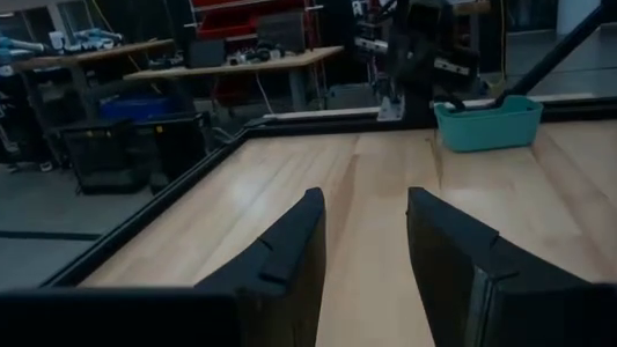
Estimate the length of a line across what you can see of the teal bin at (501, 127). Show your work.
Real span ≈ 15.2 cm
Edges: (438, 129), (540, 119)
Span in the image = √((540 − 438)² + (129 − 119)²) = 102 px
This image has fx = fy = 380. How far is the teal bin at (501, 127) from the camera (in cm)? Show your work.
Distance = focal length × real span ÷ span in the image = 380 × 15.2 ÷ 102 = 56.6 cm
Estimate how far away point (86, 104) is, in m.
3.186
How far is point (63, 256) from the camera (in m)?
2.073
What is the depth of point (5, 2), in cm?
443.1
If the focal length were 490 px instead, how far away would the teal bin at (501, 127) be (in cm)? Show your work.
Distance = focal length × real span ÷ span in the image = 490 × 15.2 ÷ 102 = 73.0 cm
